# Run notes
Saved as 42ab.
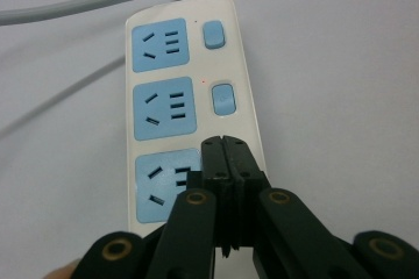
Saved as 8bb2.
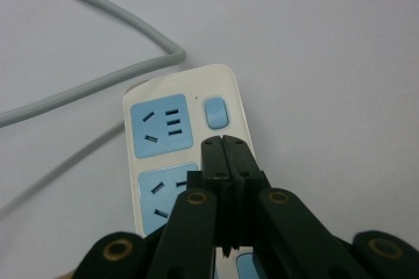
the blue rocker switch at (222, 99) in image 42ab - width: 0.4 inches
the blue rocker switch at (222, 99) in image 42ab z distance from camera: 5.4 inches
